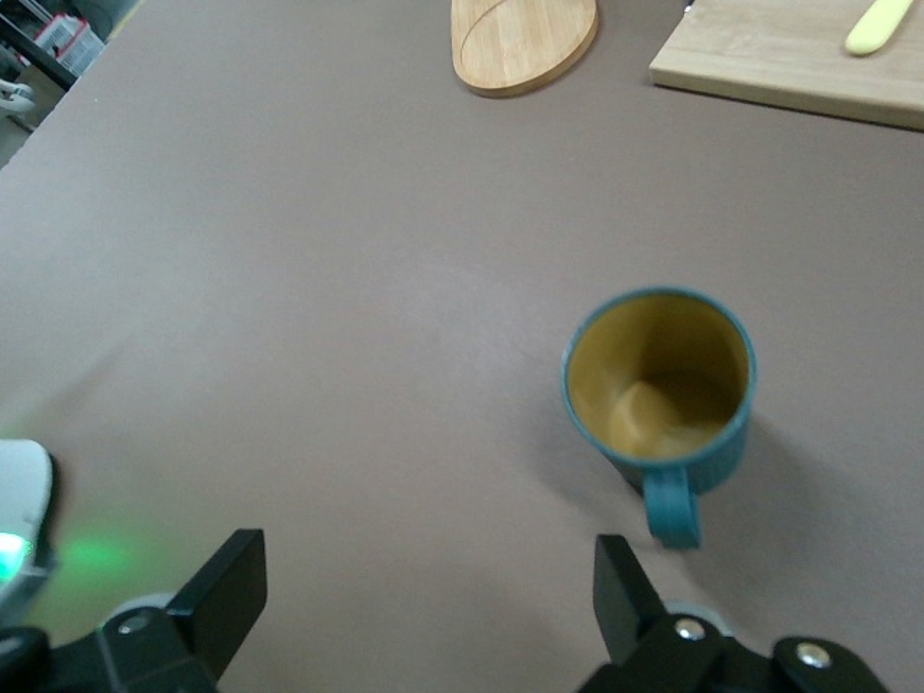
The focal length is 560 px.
### Suppose a grasp at the current spot misses the handle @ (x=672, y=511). Seen from the camera, which side of the handle did the empty grasp land on, left or right?
left

### If the gripper closed right now aiming at the handle, on which side of the handle, from the camera's view, would the gripper close, right or left?
left

